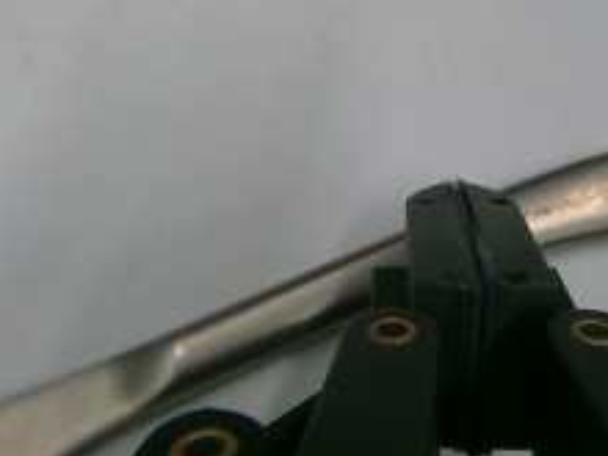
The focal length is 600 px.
The image puts the steel knife near (233,327) at a depth of four inches.
The steel knife near (233,327) lies at a distance from the spot at (559,192) of about three inches.
The image puts the spot at (34,396) at a depth of four inches.
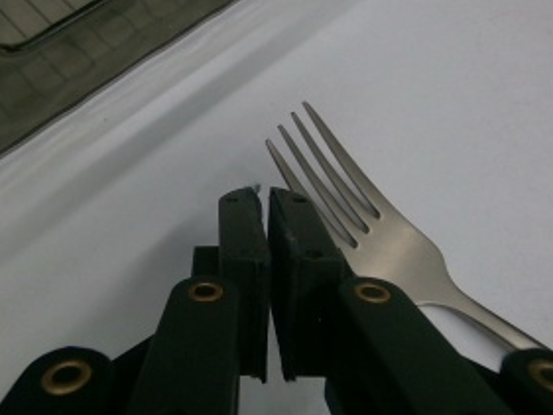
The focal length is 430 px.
The image puts the white table near (496,79) at a depth of six inches.
The spot at (12,48) lies at a distance from the spot at (205,266) of about three inches.
The image puts the fork near (359,221) at a depth of five inches.
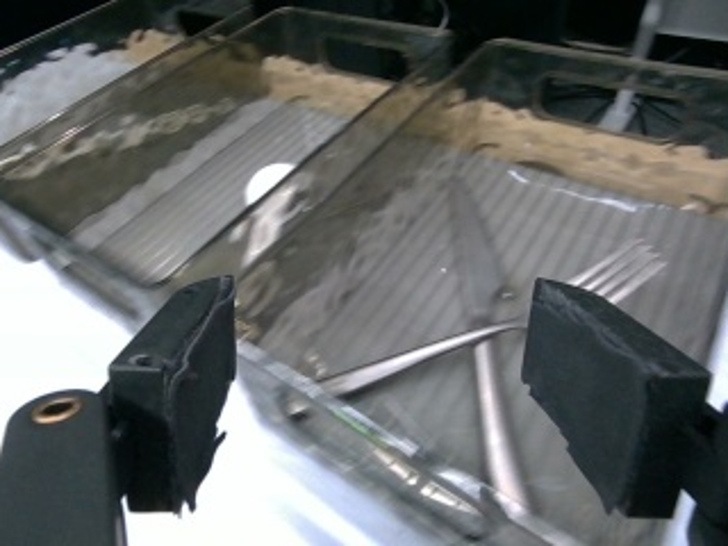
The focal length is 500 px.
The image puts the metal fork near (485,335) at a depth of ten inches.
The metal fork near (485,335) lies at a distance from the spot at (401,387) of about two inches.
The image puts the spot at (178,235) at a depth of thirteen inches.
